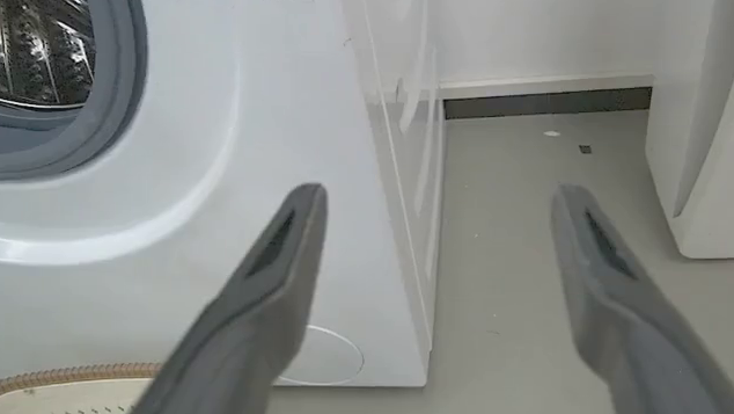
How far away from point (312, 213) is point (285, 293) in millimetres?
19

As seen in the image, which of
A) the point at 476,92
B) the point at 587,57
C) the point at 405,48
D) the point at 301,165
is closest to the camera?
the point at 301,165

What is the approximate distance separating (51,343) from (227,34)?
43.7cm

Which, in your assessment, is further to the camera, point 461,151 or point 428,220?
point 461,151

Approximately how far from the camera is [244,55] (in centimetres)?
34.8

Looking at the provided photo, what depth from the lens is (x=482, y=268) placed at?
0.73 meters

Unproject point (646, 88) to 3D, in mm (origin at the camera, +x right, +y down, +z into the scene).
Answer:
(446, -188, 859)

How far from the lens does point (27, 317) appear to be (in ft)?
1.97

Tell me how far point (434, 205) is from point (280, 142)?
379 millimetres

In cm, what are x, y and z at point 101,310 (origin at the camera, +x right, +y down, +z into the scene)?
(-24.9, 9.6, 57.0)

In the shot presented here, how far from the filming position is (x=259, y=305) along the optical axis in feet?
0.28

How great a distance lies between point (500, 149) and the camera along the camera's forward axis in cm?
90.0

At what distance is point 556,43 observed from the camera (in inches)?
33.24

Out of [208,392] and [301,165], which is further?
[301,165]

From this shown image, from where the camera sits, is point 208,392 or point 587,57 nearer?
point 208,392

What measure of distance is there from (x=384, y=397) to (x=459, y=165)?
1.303ft

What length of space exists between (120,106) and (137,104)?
1.0cm

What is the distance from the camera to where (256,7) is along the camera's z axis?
1.067 feet

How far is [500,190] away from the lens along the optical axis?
0.83 m

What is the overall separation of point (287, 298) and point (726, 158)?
578 millimetres

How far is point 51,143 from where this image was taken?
17.91 inches

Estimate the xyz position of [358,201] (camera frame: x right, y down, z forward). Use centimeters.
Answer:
(-0.6, -0.5, 42.0)

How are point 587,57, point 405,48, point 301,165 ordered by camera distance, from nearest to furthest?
point 301,165 < point 405,48 < point 587,57
